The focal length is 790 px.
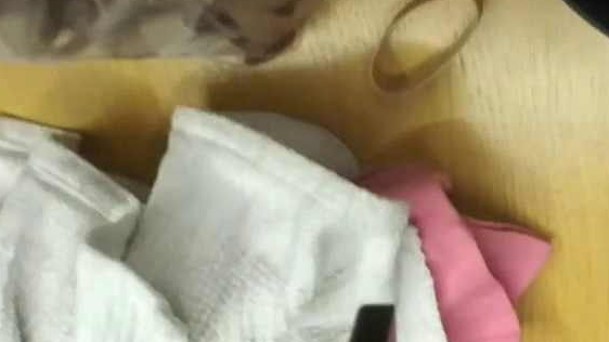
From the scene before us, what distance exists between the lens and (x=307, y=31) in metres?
0.329

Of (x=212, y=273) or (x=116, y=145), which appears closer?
(x=212, y=273)

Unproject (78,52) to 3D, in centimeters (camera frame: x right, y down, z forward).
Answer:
(-5.9, -3.1, 23.2)

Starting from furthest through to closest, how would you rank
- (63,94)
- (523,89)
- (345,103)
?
(63,94)
(345,103)
(523,89)

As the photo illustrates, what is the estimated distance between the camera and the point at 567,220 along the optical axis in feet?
1.058

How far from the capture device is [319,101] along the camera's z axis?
341mm

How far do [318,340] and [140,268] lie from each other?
73 mm

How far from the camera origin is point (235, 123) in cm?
31.4

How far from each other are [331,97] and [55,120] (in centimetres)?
13.3

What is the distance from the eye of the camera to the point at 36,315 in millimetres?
340

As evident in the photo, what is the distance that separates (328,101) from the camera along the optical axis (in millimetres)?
339

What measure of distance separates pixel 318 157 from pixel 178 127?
0.057m

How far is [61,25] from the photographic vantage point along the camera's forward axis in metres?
0.217

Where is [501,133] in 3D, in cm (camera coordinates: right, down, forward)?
(7.9, -1.6, 31.7)

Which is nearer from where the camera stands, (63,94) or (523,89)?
(523,89)

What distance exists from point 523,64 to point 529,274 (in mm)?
92

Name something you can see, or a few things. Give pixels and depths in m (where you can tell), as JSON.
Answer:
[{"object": "loose rubber band", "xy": [427, 34]}, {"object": "pink shirt", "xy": [469, 292], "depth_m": 0.319}]

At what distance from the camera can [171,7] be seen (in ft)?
0.741
